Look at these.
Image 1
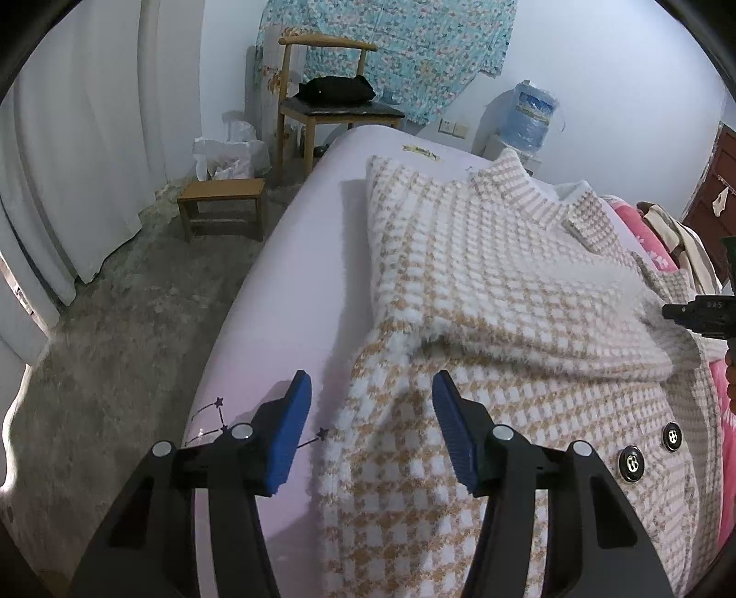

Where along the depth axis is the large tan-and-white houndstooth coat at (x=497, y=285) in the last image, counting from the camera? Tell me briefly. Approximately 6 inches.
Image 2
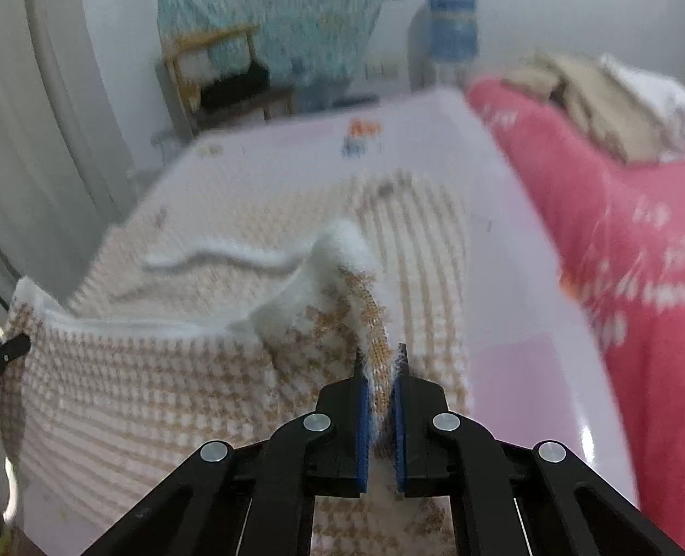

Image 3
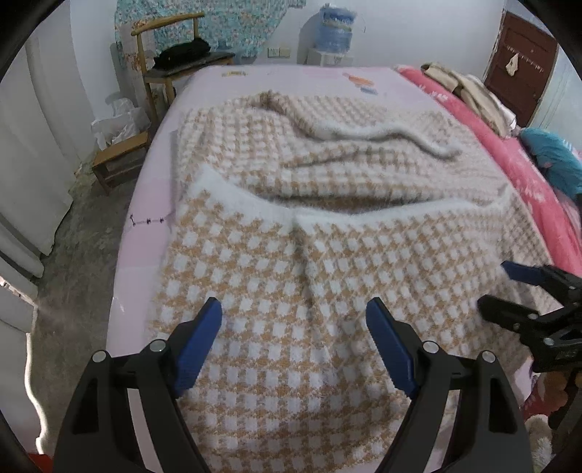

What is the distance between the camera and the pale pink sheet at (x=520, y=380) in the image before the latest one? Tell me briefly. About 7 inches from the camera.
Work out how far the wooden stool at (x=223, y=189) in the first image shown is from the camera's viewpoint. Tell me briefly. That's 29 inches.
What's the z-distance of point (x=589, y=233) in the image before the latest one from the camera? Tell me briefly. Close to 10 inches.
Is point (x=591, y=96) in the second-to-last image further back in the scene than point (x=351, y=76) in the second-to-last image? no
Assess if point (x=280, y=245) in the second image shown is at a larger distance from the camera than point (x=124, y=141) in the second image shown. no
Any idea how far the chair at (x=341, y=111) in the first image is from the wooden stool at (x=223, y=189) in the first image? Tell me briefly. 18 inches or so.
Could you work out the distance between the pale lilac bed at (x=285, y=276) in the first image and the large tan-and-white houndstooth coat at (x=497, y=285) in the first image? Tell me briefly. Best guess: 5 inches.
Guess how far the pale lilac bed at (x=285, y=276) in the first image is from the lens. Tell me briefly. Roughly 6 inches.
